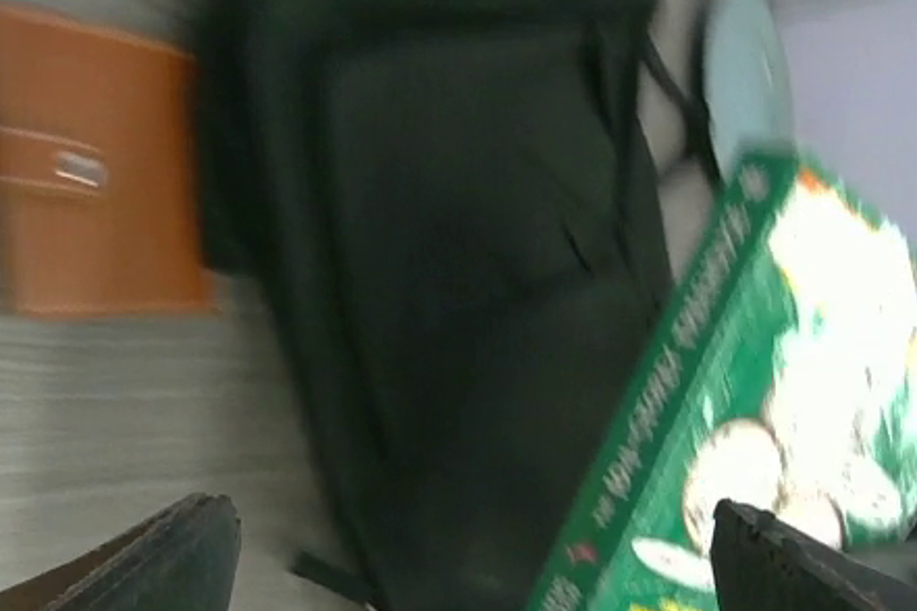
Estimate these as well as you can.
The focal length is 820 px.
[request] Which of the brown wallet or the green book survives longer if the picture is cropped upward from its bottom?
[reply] the brown wallet
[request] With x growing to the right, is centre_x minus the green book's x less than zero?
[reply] yes
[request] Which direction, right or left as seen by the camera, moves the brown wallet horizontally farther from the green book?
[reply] left
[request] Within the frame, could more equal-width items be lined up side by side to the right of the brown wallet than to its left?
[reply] yes
